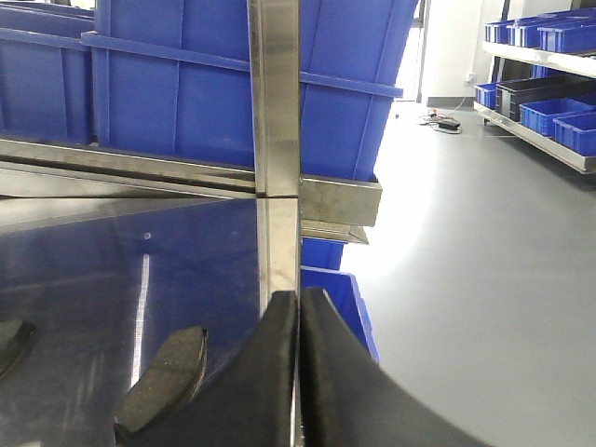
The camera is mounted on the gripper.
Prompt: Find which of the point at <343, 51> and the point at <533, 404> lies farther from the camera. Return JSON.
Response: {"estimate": "point at <533, 404>"}

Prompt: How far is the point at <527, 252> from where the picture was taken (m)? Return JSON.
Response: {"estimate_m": 2.46}

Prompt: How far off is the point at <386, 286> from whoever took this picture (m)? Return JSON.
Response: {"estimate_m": 2.20}

